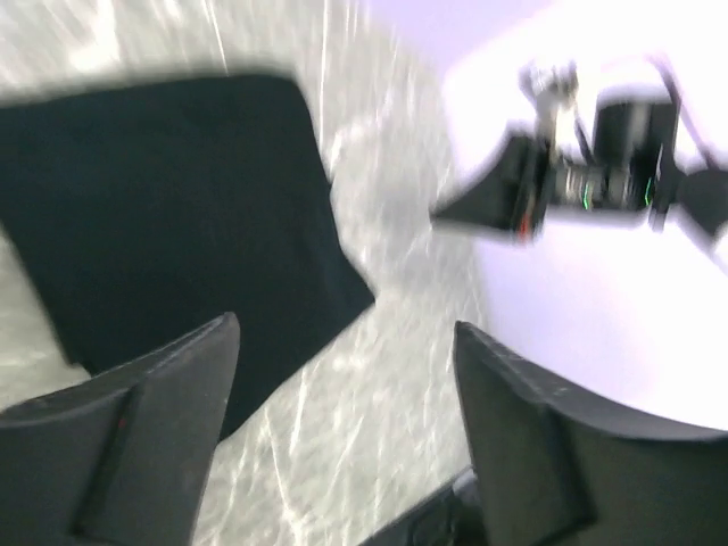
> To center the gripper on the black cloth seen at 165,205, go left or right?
Left.
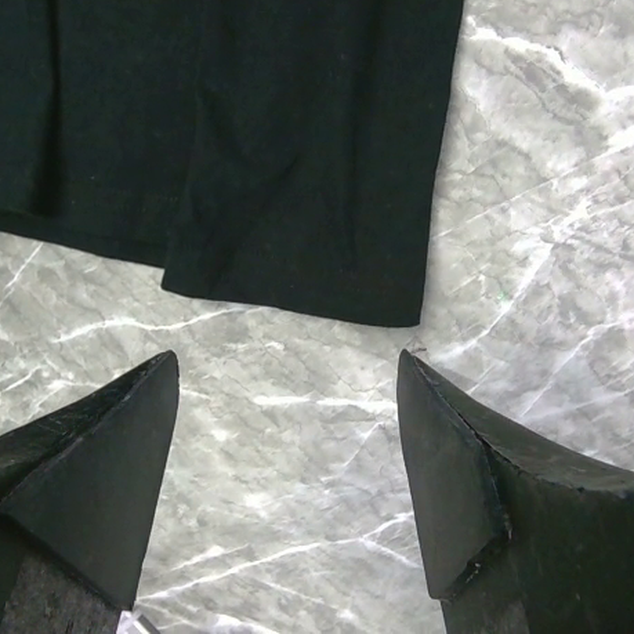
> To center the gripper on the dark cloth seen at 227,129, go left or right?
Left.
